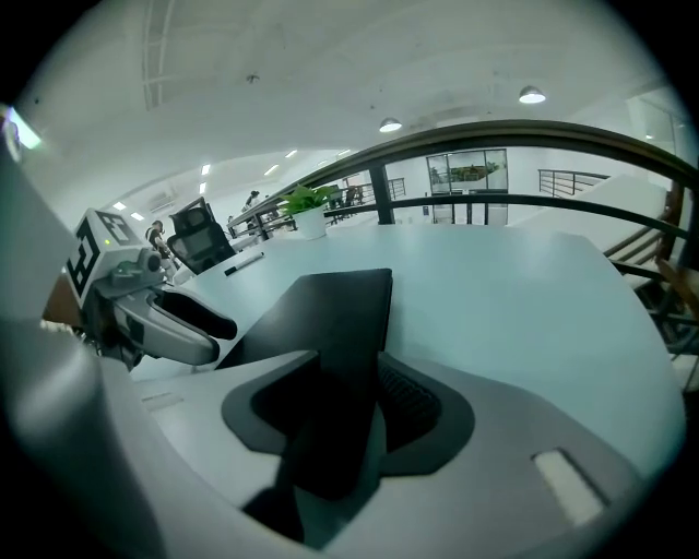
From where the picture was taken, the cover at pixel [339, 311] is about 5.6in away.
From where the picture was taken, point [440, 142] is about 15.9in away.
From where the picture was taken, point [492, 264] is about 7.4in away.
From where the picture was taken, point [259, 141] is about 104.3in away.
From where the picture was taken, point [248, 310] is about 9.4in away.
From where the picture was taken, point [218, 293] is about 13.6in away.
